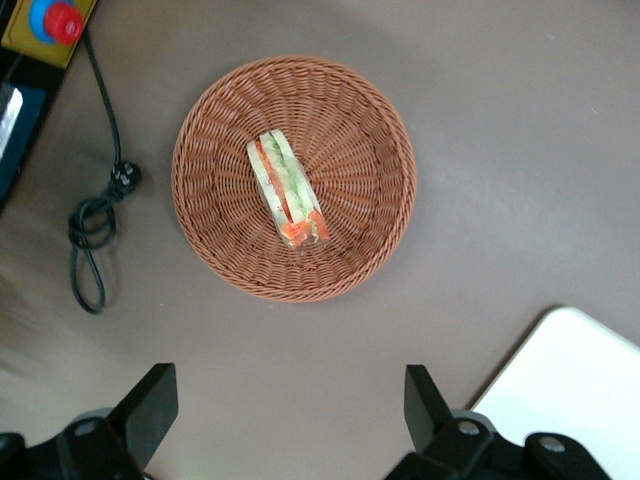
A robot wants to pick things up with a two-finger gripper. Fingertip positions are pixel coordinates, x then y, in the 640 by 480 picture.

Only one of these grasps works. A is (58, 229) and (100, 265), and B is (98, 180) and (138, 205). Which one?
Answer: B

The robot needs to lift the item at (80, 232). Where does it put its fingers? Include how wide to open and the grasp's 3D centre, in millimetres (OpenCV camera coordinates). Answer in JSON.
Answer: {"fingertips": [[87, 181], [132, 215]], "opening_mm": 73, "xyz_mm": [-290, -63, 526]}

